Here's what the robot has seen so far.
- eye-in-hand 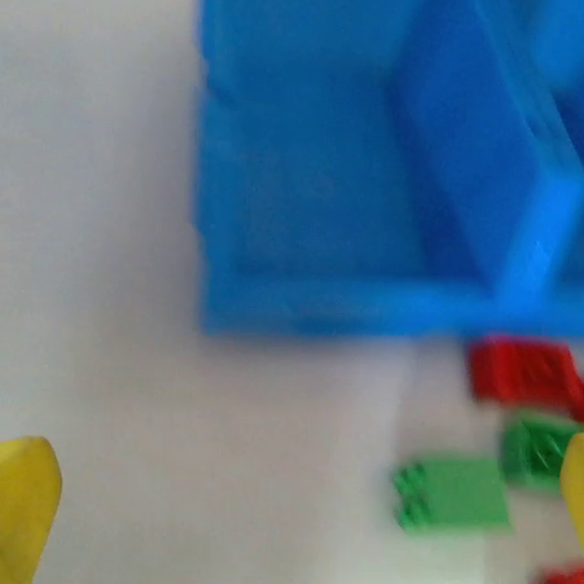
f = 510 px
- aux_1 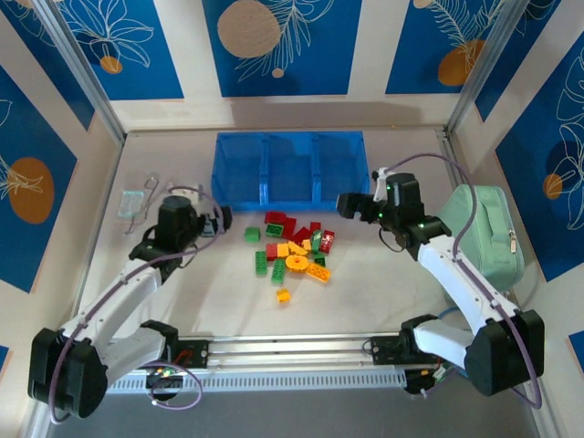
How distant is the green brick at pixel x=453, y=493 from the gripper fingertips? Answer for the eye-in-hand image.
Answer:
15.7 centimetres
